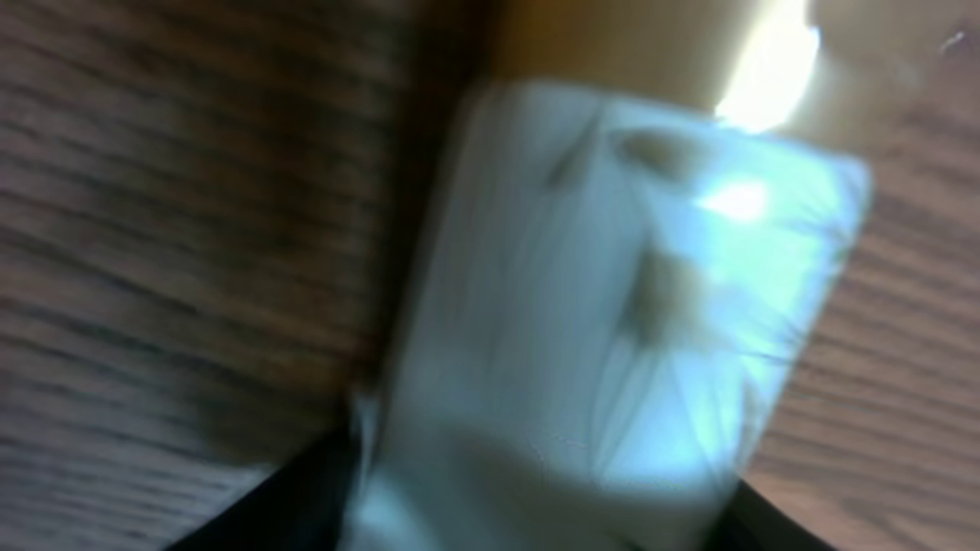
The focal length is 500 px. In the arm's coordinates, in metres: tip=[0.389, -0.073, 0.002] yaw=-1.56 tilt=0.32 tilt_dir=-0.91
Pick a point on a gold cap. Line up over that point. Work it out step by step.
Gold cap: at (801, 69)
Going straight down, the gripper lands at: (486, 453)
Gap right in the image ≈ 0.065 m
Gap up in the image ≈ 0.073 m
Image right, in the arm's axes = (cos(yaw), sin(yaw)) = (cos(-1.56), sin(-1.56)) = (0.011, -1.000)
Image up, in the arm's axes = (-sin(yaw), cos(yaw)) = (1.000, 0.011)
Move = gap right × image right + gap up × image up = 0.065 × (0.011, -1.000) + 0.073 × (1.000, 0.011) = (0.074, -0.064) m
Goal = tip + move = (0.389, -0.073) + (0.074, -0.064) = (0.463, -0.137) m
Distance to move = √(0.074² + (-0.064)²) = 0.098 m
Lined up before moving (within 0.02 m)? 0.098 ≥ 0.02, so no
